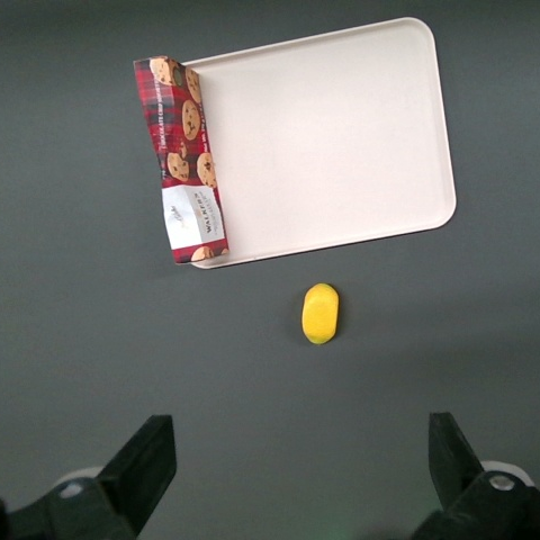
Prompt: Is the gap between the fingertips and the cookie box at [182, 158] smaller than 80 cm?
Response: yep

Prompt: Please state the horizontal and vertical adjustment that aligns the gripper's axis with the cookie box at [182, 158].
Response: left by 16.6 cm, up by 13.3 cm

